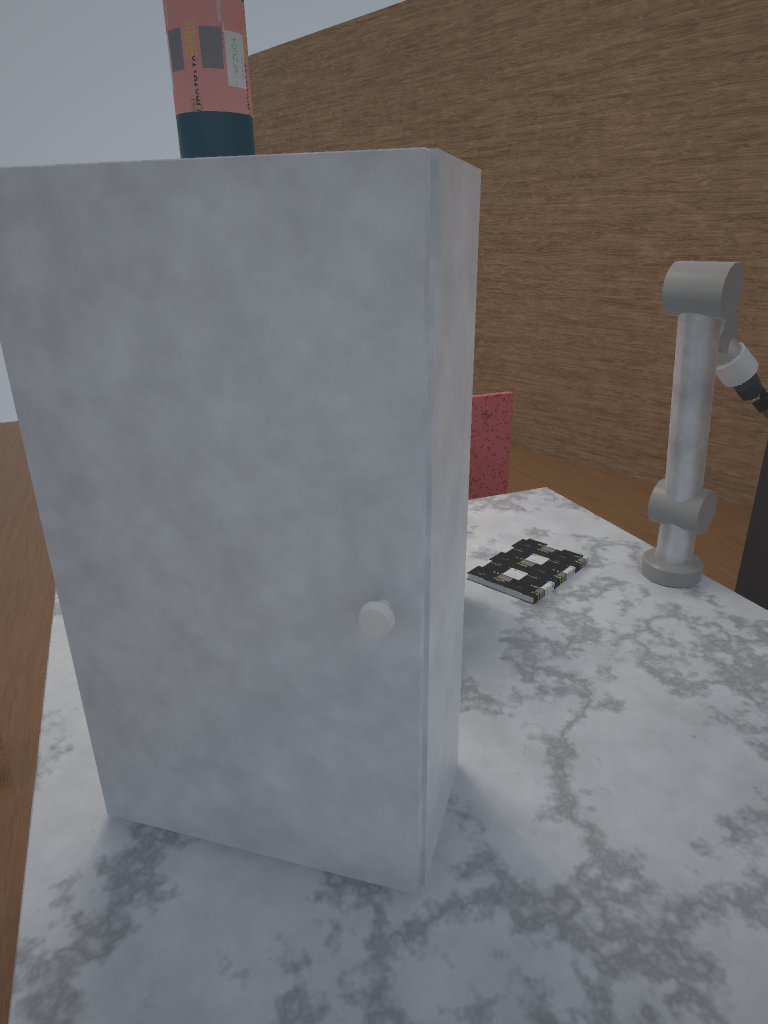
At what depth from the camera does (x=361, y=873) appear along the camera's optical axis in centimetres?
65.0

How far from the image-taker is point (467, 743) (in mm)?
831

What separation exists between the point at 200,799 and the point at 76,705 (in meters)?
0.33

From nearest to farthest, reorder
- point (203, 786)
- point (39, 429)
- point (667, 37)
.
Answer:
point (39, 429) → point (203, 786) → point (667, 37)

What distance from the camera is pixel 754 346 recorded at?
9.957ft

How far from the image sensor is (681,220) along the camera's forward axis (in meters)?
3.12

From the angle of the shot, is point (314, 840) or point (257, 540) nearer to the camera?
point (257, 540)

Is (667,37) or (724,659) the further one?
(667,37)

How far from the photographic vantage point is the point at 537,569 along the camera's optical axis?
122.5cm

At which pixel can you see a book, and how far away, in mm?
(528,570), 1222 mm

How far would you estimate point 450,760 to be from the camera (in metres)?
0.74

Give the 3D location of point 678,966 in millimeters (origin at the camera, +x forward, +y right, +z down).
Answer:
(577, 253, 391)

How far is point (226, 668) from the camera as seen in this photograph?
600 mm

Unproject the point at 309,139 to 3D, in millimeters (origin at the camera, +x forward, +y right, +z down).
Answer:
(4851, -538, -2690)

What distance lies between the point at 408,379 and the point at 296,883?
50.5cm

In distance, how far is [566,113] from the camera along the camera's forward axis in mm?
3392

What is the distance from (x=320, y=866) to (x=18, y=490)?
3.52 meters

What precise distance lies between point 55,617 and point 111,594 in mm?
600
